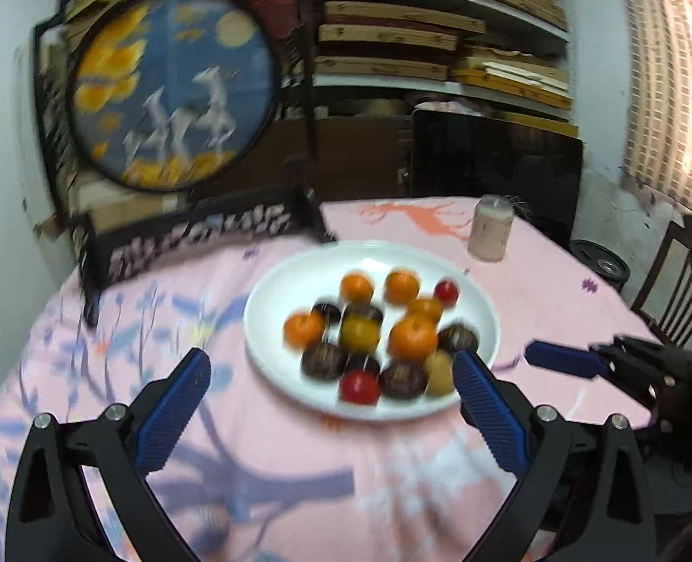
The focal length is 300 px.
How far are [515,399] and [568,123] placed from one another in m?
1.786

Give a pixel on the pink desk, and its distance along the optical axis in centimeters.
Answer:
(281, 466), 18.9 centimeters

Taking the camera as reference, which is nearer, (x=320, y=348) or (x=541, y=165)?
(x=320, y=348)

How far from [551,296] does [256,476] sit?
1.353ft

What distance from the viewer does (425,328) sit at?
0.860 feet

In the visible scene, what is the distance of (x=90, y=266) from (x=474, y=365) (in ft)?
1.459

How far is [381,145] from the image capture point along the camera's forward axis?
107.9 centimetres

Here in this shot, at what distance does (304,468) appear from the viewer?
190 millimetres

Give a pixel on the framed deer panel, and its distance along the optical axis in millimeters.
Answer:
[173, 96], 283 millimeters

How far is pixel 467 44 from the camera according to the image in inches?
39.57

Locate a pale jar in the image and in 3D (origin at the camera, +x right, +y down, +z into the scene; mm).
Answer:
(490,229), at (219, -75, 411)

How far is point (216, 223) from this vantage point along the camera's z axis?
1.343 ft

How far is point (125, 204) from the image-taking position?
3.081 ft

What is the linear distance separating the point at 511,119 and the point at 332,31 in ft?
2.859

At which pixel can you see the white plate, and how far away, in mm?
(477, 291), 322 mm

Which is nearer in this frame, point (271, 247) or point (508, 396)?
point (508, 396)

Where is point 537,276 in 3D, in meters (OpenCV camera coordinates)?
(0.294, -0.002, 0.395)

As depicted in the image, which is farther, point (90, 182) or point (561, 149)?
point (561, 149)

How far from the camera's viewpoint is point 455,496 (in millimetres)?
167

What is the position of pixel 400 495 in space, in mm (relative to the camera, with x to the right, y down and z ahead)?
(41, 154, 172)

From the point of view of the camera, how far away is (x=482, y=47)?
1.003 m
